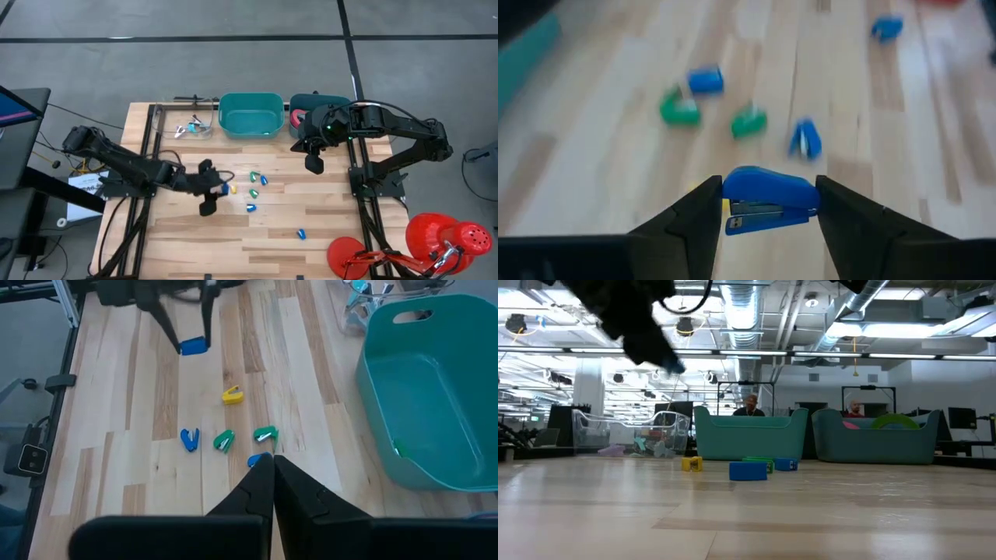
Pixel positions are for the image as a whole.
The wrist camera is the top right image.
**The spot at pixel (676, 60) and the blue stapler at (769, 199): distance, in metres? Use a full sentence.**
The segment joining the spot at pixel (676, 60) and the blue stapler at (769, 199) has a length of 0.257 m.

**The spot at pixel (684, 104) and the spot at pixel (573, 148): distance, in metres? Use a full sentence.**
The segment joining the spot at pixel (684, 104) and the spot at pixel (573, 148) has a length of 0.115 m.

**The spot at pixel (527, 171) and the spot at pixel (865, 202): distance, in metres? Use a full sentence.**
The segment joining the spot at pixel (527, 171) and the spot at pixel (865, 202) has a length of 0.285 m.

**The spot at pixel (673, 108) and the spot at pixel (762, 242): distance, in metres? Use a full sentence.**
The segment joining the spot at pixel (673, 108) and the spot at pixel (762, 242) has a length of 0.154 m.

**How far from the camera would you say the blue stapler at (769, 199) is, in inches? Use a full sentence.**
Seen from the camera, the blue stapler at (769, 199) lies at a depth of 3.8 in.

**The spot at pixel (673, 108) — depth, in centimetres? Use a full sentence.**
From where the picture was taken, the spot at pixel (673, 108) is about 25.4 cm away.

